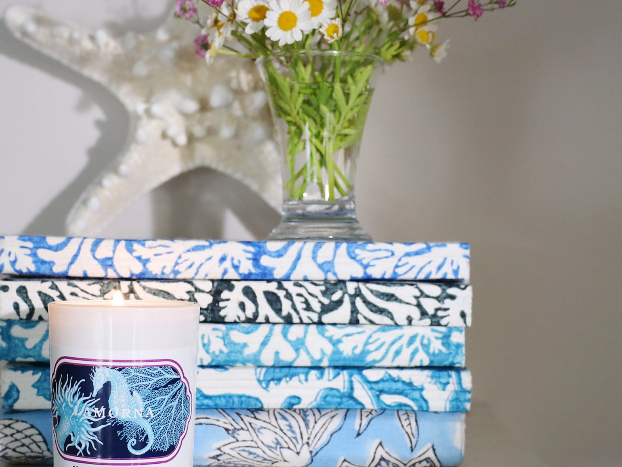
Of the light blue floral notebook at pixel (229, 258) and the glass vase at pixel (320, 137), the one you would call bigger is the light blue floral notebook.
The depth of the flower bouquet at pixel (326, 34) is 53.6 centimeters.
